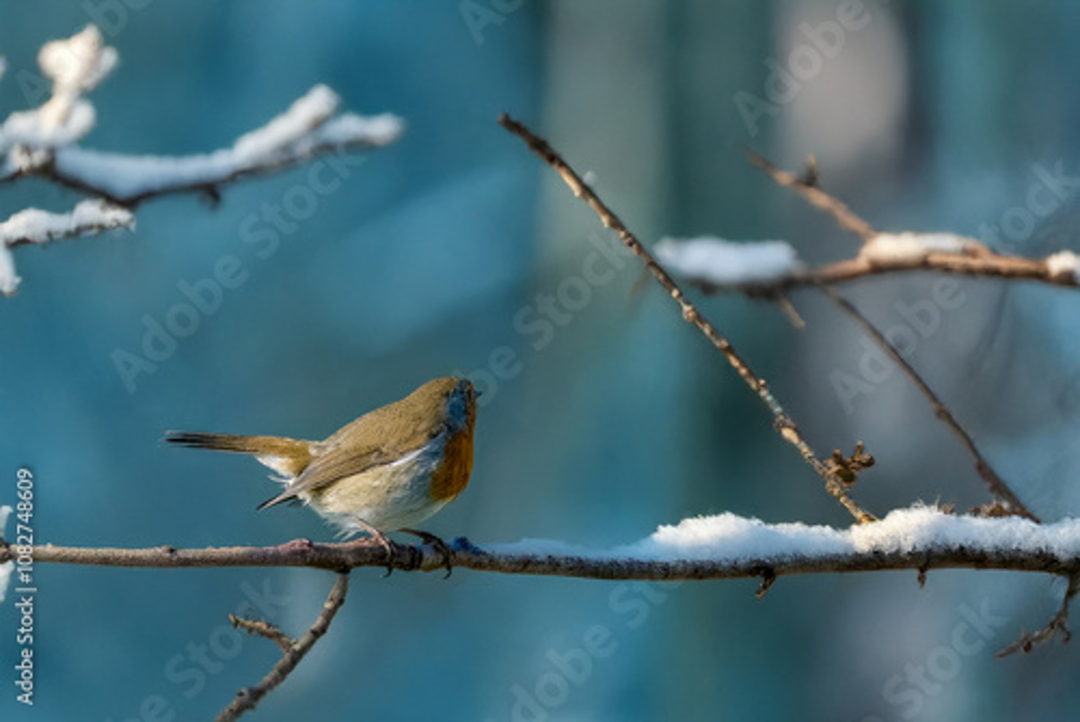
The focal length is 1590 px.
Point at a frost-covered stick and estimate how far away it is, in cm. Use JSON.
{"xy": [690, 310], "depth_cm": 60.2}
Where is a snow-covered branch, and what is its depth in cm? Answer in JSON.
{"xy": [227, 163], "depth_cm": 65.5}
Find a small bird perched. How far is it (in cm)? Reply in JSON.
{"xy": [372, 461], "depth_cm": 71.5}
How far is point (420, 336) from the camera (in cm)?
99.0
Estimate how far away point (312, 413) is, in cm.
93.5
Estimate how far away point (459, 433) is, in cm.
71.9
